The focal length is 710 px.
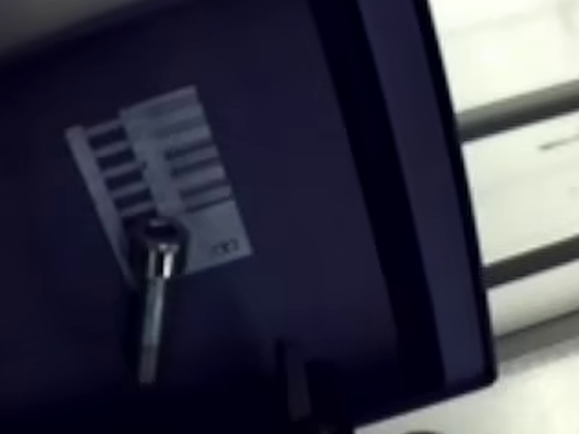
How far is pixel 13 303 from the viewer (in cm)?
19.3

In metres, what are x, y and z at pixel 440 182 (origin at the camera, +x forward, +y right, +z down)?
(0.168, 0.037, -0.009)

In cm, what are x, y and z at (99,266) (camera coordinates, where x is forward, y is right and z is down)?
(19.1, -5.3, 1.3)

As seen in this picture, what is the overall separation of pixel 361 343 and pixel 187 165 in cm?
7.5

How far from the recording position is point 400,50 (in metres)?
0.15

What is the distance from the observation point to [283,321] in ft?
0.67

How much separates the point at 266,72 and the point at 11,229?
0.08 metres

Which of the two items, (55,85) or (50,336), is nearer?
(55,85)

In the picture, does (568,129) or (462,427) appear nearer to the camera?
(568,129)

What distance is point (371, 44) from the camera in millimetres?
153

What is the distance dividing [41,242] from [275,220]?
0.214 ft

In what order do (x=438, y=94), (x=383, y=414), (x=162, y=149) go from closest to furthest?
(x=438, y=94) < (x=162, y=149) < (x=383, y=414)

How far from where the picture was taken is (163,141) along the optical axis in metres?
0.18

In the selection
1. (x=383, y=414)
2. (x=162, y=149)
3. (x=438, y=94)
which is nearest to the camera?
(x=438, y=94)

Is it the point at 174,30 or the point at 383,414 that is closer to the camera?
the point at 174,30

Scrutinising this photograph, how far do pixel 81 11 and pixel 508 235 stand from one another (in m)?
0.14

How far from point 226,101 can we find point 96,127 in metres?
0.03

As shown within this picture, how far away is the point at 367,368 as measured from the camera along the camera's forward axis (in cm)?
21.1

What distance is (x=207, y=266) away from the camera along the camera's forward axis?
19.5 cm

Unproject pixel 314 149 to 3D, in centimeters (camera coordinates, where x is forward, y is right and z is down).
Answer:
(18.4, 0.6, -1.8)

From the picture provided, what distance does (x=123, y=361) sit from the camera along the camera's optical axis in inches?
8.02

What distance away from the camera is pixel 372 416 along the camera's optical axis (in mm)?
203
